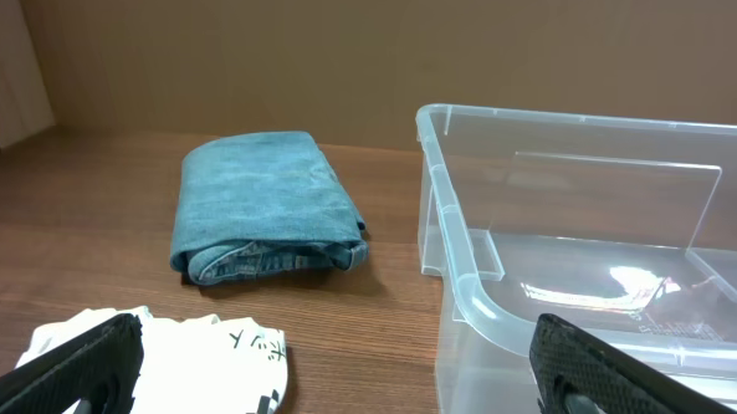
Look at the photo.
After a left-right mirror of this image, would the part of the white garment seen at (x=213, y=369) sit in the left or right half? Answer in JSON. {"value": "right"}
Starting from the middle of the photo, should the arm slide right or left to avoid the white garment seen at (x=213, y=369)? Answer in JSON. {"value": "right"}
